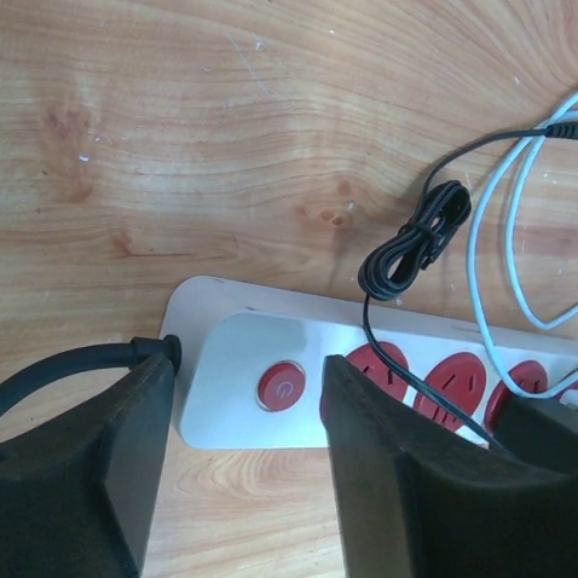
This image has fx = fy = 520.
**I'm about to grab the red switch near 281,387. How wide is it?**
Approximately 17 mm.

